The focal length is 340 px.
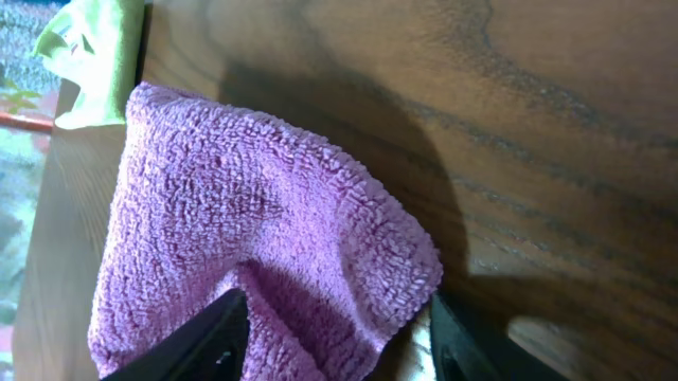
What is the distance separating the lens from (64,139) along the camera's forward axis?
57.3 cm

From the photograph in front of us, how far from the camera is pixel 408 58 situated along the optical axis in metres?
0.12

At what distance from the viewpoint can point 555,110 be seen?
0.09 meters

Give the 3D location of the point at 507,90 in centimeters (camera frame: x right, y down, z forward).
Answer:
(4.7, -2.7, 9.3)

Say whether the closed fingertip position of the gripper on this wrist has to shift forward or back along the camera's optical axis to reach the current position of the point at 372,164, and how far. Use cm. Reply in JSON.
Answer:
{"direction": "forward", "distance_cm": 2.7}

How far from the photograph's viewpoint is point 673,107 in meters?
0.07

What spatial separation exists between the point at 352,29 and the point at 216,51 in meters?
0.12

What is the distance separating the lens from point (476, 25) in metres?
0.10

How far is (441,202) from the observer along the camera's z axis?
0.10 metres

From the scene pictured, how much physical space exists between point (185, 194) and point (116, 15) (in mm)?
274

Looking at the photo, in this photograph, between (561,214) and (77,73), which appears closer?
(561,214)

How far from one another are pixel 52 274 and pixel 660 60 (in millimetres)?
671

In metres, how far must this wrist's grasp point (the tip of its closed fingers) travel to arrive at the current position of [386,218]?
0.03

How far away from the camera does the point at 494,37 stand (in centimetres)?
9.7

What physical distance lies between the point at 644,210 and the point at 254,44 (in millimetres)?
178

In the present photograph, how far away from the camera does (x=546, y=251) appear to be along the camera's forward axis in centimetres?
8.3

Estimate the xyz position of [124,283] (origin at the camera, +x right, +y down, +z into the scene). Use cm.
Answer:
(-8.9, 4.0, 14.3)

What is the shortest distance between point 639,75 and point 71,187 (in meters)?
0.60

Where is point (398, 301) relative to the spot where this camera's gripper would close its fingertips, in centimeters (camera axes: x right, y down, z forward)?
(1.8, -0.4, 0.0)

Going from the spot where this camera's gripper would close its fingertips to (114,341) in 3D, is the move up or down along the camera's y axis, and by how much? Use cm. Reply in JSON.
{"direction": "down", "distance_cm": 3.2}

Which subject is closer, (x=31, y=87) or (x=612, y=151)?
(x=612, y=151)

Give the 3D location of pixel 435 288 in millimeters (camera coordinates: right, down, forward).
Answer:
(27, 27, 94)

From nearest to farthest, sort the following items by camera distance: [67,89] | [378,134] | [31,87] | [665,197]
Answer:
[665,197], [378,134], [67,89], [31,87]

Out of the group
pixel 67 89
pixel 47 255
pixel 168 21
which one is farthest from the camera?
pixel 67 89

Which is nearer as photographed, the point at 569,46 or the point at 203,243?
the point at 569,46

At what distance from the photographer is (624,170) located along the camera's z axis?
7.4 cm

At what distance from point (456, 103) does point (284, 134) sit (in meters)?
0.05
